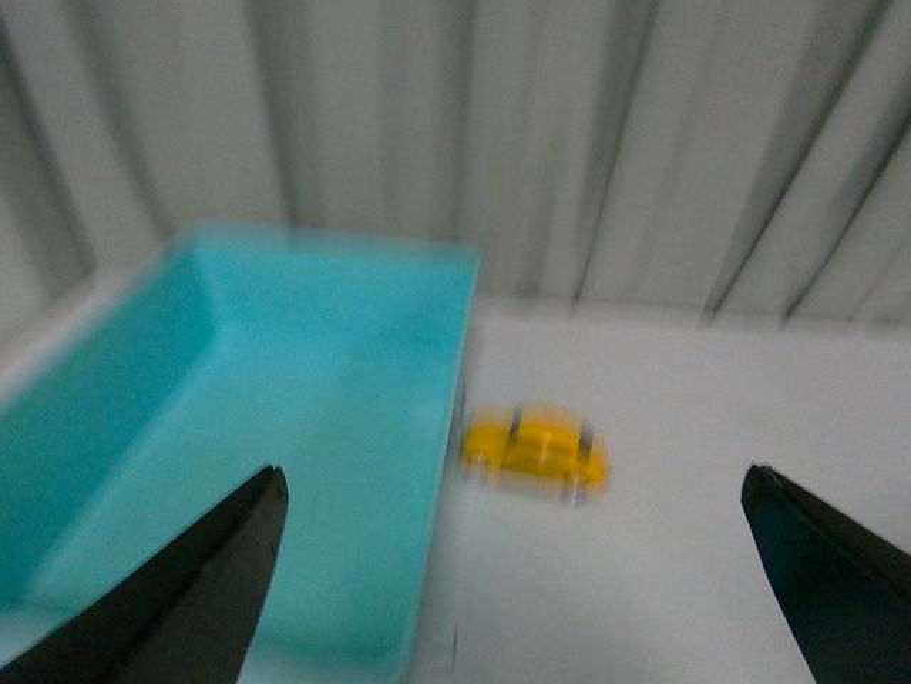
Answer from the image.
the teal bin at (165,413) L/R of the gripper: left
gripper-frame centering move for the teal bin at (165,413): left: 9.2 inches / down: 7.6 inches
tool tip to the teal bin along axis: 11.0 inches
